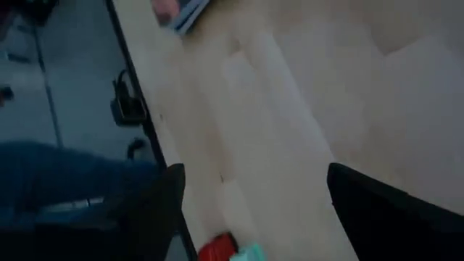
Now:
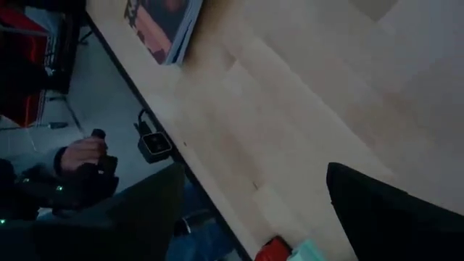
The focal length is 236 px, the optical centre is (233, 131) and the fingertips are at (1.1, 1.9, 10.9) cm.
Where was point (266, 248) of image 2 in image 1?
[214, 241]
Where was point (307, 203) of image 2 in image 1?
[268, 207]
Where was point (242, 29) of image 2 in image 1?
[255, 18]
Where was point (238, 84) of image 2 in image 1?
[236, 72]
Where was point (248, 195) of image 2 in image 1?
[212, 186]
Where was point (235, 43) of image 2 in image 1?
[244, 30]
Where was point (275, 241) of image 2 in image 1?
[225, 237]
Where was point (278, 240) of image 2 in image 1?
[228, 236]
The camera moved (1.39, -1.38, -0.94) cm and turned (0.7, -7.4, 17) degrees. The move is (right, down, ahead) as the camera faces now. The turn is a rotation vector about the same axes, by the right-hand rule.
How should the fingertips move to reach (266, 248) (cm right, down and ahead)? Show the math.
In image 1: (214, 241)
Lens distortion: small
Corrected for the turn = (214, 241) rotated by (-0.7, 7.4, -17) degrees = (278, 242)
Shift in x = 278 - 266 = 12 px
Pixels from centre = 278 - 233 = 45 px
Depth = (focal length * move right - pixels from centre * move ahead) / shift = (236 * 1.39 - 45 * (-0.94)) / 12 = (328.04 - (-42.3)) / 12 = 370.34 / 12 = 30.9 cm
Right of the camera ≈ 4.4 cm
Down from the camera ≈ 15.4 cm
From the fingertips = (right, down, depth) - fingertips = (4.4, 15.4, 30.9) - (1.1, 1.9, 10.9) = (3.3, 13.5, 20.0) cm
Between the fingers? no
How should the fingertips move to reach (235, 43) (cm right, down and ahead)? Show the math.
In image 1: (244, 30)
Lens distortion: small, but the point shifts too little to triangulate reliably
Depth by eye ≈ 32.2 cm
Right of the camera = (x - centre x) * depth / focal length = (235 - 233) * 32.2 / 236 = 0.3 cm
Down from the camera = (y - centre y) * depth / focal length = (43 - 131) * 32.2 / 236 = -12.0 cm
From the fingertips = (right, down, depth) - fingertips = (0.3, -12.0, 32.2) - (1.1, 1.9, 10.9) = (-0.8, -13.9, 21.3) cm
Between the fingers? no
